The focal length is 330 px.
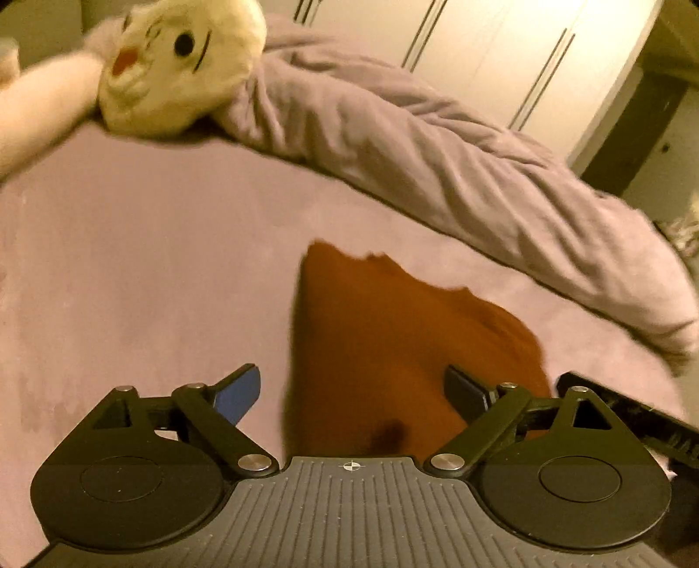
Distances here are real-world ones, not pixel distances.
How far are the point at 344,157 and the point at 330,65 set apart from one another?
0.264m

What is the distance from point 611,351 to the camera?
1.247 ft

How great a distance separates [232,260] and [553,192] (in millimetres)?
499

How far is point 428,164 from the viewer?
44.0 centimetres

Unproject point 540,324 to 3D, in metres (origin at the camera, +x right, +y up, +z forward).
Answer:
(0.241, -0.049, 0.372)

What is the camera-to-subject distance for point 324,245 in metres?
0.315

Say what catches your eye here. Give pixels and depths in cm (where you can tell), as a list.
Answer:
- folded garment (393, 341)
- bed sheet (153, 262): 23.1 cm
- plush toy (175, 66): 32.8 cm
- bunched duvet (437, 153): 43.8 cm

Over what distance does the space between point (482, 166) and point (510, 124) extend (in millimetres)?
1817

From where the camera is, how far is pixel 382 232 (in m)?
0.391

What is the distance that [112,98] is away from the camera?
0.343m

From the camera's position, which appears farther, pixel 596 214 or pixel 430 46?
pixel 430 46

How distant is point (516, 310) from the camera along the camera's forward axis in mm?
372

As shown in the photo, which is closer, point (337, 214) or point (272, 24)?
point (337, 214)

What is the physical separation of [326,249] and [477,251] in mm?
246

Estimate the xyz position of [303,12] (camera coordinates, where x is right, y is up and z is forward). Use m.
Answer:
(-0.354, 1.876, 1.596)

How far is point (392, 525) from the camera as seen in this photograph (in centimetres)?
4.4

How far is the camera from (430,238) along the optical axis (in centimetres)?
42.3

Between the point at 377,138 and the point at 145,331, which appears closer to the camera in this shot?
the point at 145,331
